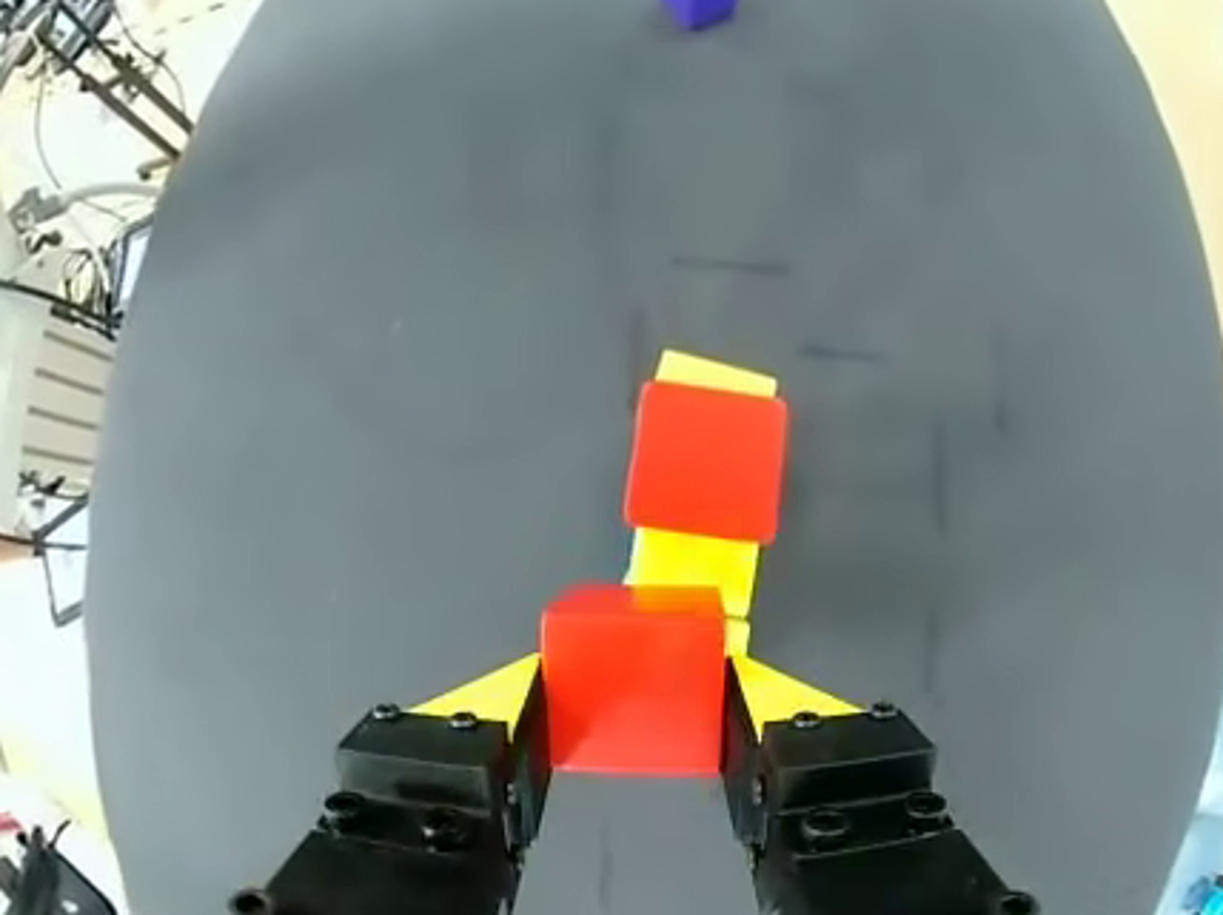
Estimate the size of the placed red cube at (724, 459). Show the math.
True span ≈ 3.0 cm
Edges: (634, 447), (784, 467)
Span in pixels = √((784 − 634)² + (467 − 447)²) = 151 px
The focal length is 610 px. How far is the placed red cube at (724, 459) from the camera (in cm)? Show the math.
Depth = focal length × true span ÷ span in pixels = 610 × 3.0 ÷ 151 = 12.1 cm
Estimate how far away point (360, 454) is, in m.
0.243
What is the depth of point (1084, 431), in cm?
23.0
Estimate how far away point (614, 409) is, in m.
0.242
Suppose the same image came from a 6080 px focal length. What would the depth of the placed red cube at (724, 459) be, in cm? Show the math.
Depth = focal length × true span ÷ span in pixels = 6080 × 3.0 ÷ 151 = 120.8 cm
